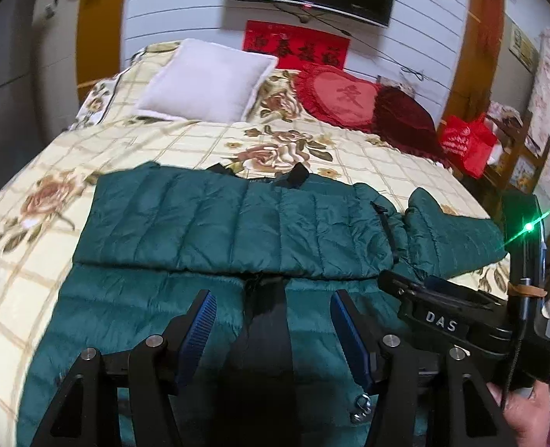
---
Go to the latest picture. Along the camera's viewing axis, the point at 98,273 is 0.20 meters out.
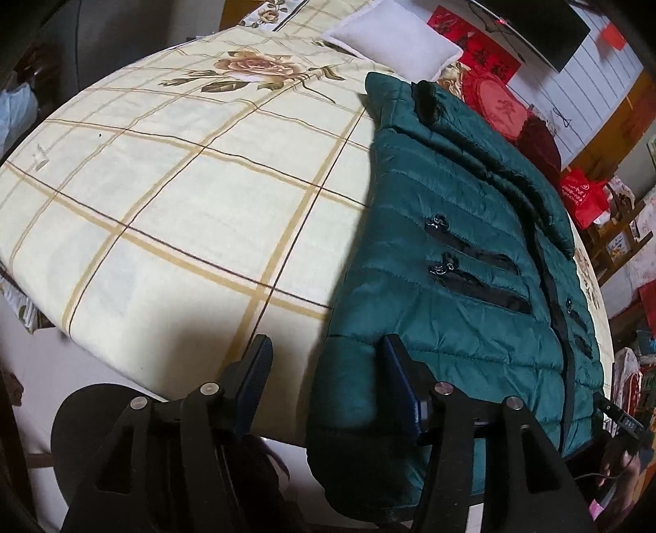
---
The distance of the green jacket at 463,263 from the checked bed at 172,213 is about 0.20 meters.
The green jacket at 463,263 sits 0.16 meters from the camera.
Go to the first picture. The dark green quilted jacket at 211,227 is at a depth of 0.24 meters.
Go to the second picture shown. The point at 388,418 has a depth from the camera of 0.09 meters.
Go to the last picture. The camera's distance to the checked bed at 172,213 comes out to 0.14 meters.
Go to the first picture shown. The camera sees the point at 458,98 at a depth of 0.92 meters.
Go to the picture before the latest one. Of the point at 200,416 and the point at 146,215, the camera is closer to the point at 200,416.
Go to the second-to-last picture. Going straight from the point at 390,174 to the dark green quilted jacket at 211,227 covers 0.50 meters.
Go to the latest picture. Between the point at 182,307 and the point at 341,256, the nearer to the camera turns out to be the point at 182,307.
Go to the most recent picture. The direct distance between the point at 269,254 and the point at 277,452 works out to 0.11 meters.
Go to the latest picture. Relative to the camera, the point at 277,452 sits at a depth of 0.10 meters.
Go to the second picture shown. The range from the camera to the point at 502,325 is 0.14 meters.
